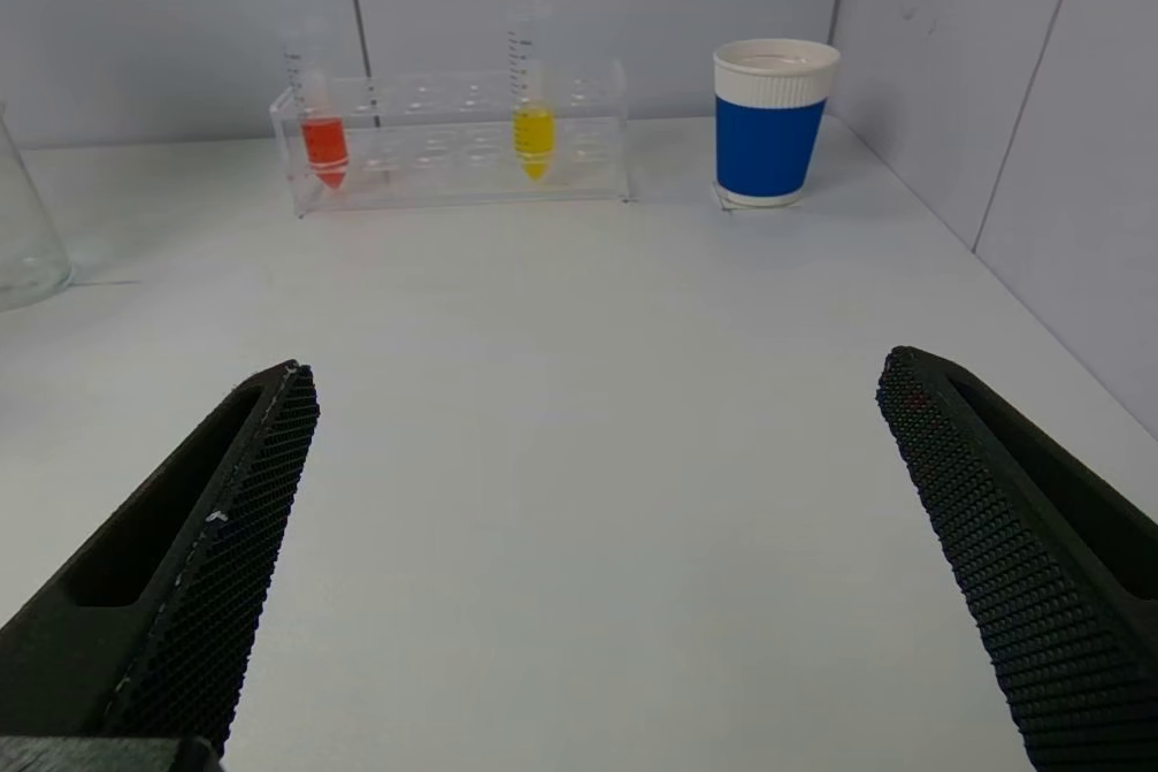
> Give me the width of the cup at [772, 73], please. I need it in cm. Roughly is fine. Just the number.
6
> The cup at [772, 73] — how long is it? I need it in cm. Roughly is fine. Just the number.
11
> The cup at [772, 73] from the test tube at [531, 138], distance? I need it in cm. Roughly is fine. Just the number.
16
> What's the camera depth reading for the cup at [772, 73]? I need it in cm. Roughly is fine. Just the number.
44
